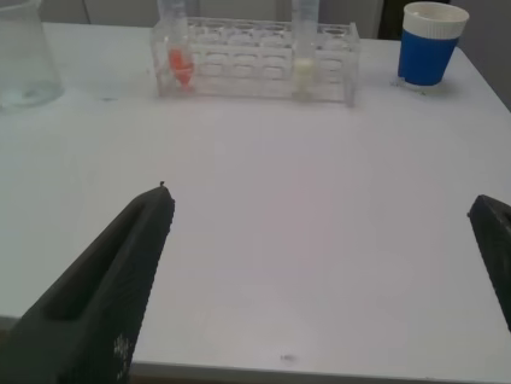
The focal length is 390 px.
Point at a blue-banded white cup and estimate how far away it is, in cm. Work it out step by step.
Location: (434, 19)
Endpoints: (401, 41), (455, 46)
Apparent span = sqrt((455 - 401)**2 + (46 - 41)**2) = 54 px
True span ~ 6.5 cm
Distance = focal length * true span / apparent span = 390 * 6.5 / 54 = 46.9 cm
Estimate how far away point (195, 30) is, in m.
0.468
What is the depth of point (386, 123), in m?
0.448
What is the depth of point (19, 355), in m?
0.067
